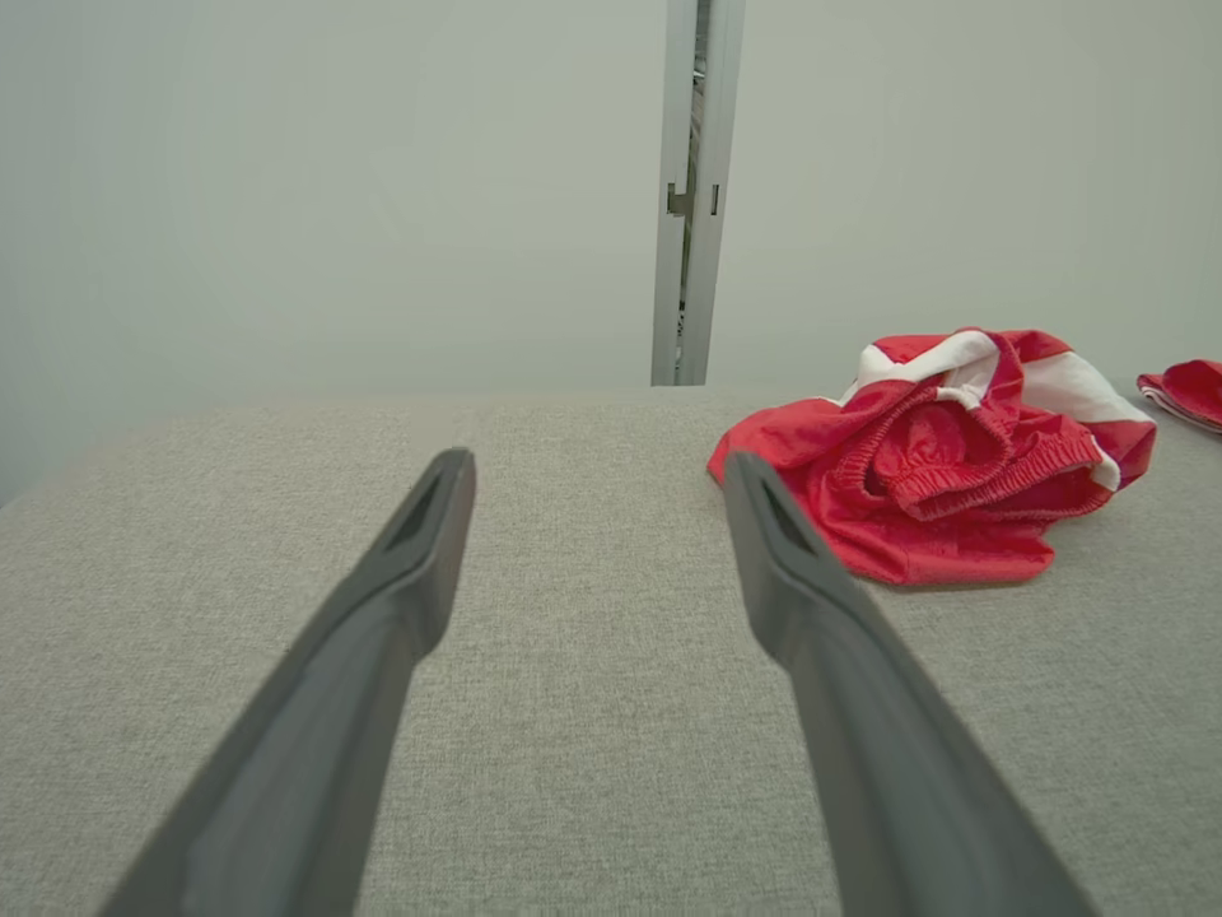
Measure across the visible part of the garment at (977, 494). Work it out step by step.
True size ≈ 13.1 cm
Edge pixels: (858, 372), (1047, 566)
Apparent size = sqrt((1047 - 858)^2 + (566 - 372)^2) = 271 px
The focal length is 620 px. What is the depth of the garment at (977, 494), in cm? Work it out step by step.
Distance from the camera = focal length * true size / apparent size = 620 * 13.1 / 271 = 30.0 cm
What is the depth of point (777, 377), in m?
0.853
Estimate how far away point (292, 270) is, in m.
0.765
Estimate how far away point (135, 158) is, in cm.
69.7
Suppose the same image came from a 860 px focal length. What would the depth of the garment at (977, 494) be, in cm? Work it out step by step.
Distance from the camera = focal length * true size / apparent size = 860 * 13.1 / 271 = 41.6 cm
